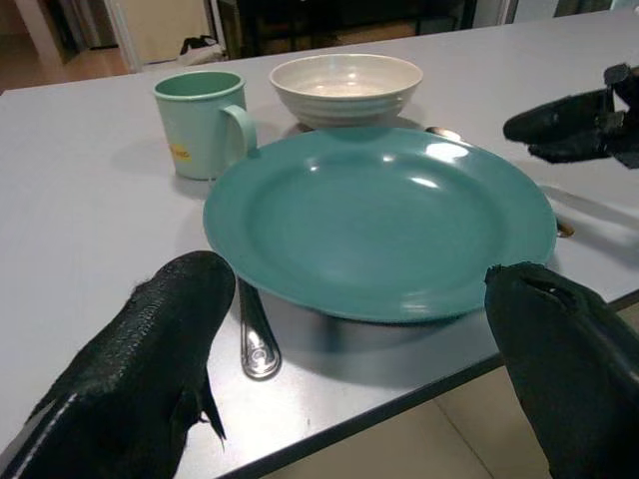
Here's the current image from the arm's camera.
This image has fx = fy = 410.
Which lies at a shorter distance from the camera: the plate at [379, 221] or the point at [584, 370]? Answer: The point at [584, 370]
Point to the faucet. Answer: Not in frame
